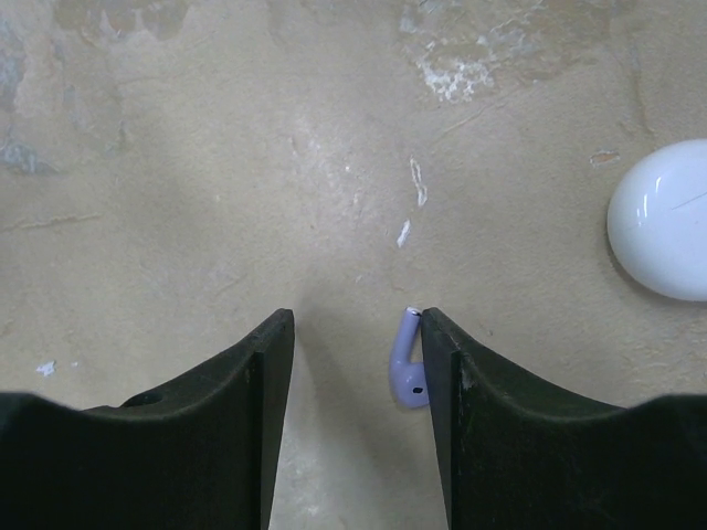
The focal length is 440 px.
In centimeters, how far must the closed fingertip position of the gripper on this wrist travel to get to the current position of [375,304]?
1.0

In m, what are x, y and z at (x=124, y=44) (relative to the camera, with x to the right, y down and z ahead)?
(-0.096, -0.091, 0.173)

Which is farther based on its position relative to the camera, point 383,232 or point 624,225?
point 383,232

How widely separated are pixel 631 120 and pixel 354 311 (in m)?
0.12

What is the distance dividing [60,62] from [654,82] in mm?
228

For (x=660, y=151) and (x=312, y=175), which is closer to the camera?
(x=660, y=151)

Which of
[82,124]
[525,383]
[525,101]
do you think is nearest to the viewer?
[525,383]

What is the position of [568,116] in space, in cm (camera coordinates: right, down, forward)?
(7.2, -5.4, 15.0)

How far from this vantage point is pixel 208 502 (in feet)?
0.23

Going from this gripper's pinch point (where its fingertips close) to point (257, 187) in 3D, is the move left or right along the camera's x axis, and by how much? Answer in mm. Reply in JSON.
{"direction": "left", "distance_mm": 38}

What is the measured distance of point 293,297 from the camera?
0.526 ft

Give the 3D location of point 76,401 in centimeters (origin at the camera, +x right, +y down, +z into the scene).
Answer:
(-11.3, 5.2, 17.0)

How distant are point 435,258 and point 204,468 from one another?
10.8cm

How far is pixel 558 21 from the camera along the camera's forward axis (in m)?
0.15

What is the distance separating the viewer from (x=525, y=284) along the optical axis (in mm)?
150

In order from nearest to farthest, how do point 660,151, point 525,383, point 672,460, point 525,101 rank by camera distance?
point 672,460, point 525,383, point 660,151, point 525,101

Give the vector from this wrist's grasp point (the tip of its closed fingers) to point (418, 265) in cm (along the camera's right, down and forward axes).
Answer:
(2.2, -1.8, 0.5)

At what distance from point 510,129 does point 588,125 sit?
0.03 meters

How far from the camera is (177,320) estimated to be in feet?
0.54

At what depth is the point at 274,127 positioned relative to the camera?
6.44 inches

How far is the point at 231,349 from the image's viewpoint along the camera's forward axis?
4.14 inches

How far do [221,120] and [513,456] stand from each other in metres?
0.15

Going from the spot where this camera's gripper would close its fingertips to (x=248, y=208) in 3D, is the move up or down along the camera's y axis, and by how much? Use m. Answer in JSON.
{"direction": "up", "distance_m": 0.040}

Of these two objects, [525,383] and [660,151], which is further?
[660,151]

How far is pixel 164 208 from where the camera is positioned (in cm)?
16.8

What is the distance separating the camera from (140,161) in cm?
17.0

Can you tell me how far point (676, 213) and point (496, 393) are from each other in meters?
0.09
